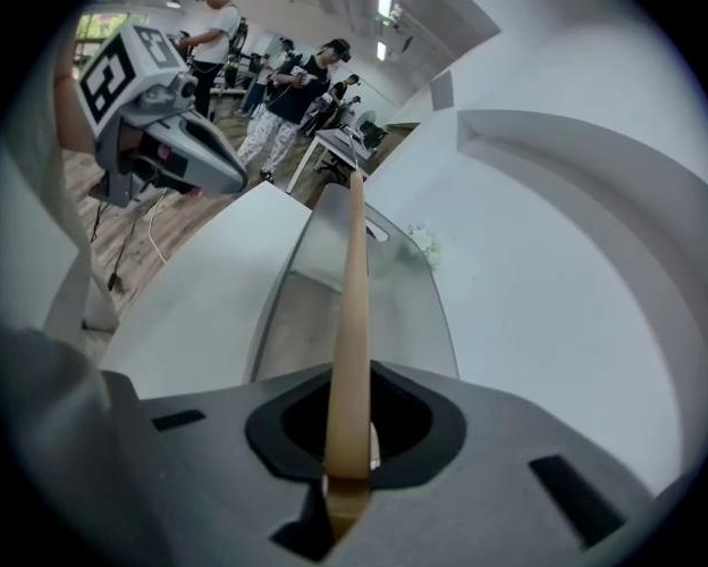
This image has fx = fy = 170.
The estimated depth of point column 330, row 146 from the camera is 1.34 m.
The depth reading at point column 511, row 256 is 0.31 m.
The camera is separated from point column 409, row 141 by 0.82 m.
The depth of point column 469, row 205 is 0.49 m.
